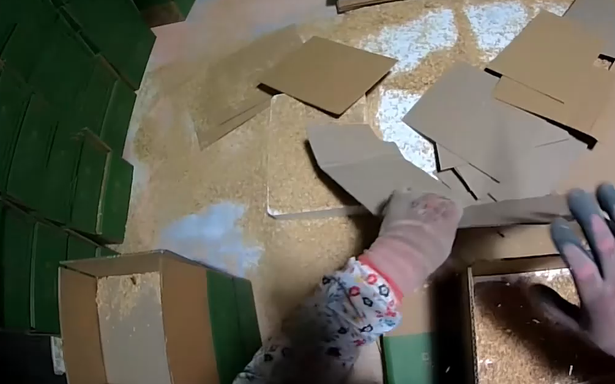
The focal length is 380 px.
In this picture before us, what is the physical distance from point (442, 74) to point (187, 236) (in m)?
0.64

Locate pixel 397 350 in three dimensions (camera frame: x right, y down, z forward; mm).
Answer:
(125, 247, 537)

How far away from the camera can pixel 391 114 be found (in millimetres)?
738

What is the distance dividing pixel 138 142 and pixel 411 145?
688 millimetres

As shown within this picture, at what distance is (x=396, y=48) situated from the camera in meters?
0.79

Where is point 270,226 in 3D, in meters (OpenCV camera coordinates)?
(-0.068, 0.062, 0.688)

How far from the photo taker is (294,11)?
94.2 centimetres

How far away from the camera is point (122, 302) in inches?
22.21

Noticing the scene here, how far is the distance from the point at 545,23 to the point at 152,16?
3.707 ft

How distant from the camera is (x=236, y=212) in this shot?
761 mm

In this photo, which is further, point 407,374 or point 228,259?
point 228,259

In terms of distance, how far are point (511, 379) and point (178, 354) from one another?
16.99 inches

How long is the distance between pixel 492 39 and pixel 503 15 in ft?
0.30

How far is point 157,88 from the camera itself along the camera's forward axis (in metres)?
0.98

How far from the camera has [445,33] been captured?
775mm

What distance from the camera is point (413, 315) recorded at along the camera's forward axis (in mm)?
556

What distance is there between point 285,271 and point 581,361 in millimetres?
508

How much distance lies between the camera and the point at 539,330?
0.42 meters

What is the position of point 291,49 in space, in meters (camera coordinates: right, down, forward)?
(-0.054, -0.337, 0.869)
